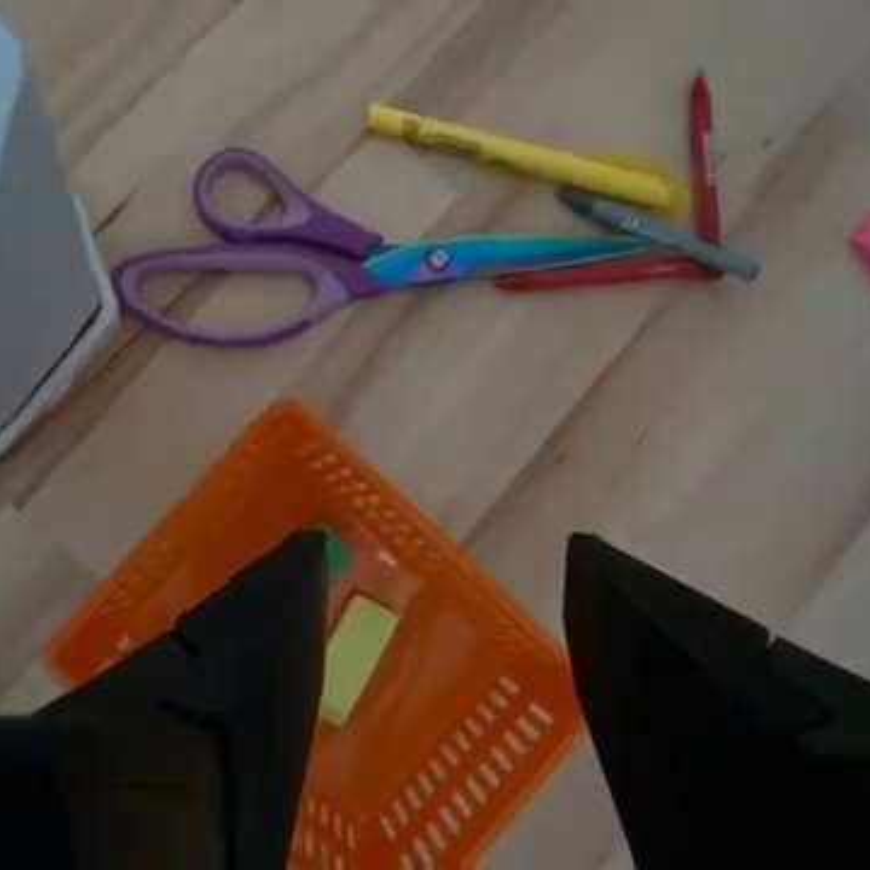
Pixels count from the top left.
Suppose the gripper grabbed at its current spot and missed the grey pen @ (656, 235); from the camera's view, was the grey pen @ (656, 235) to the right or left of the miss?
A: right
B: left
A
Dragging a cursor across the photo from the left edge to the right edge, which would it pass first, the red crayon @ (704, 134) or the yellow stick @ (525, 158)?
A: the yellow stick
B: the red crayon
A
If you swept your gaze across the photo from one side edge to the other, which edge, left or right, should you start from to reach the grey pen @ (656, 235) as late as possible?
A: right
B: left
B
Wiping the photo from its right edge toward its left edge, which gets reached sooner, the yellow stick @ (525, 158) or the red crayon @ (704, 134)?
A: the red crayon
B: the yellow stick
A
